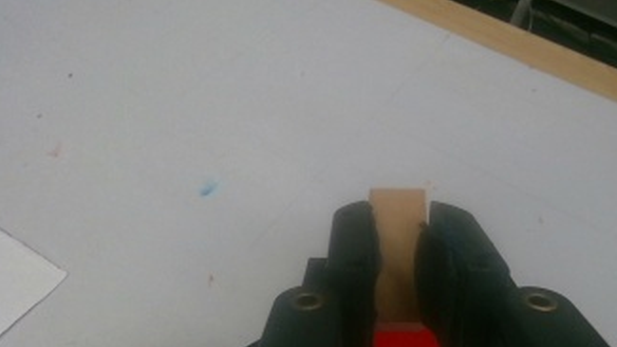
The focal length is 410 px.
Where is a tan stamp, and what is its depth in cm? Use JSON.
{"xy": [399, 247], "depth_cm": 9.7}
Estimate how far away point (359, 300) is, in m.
0.077
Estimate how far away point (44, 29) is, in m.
0.309
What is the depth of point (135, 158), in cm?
24.9
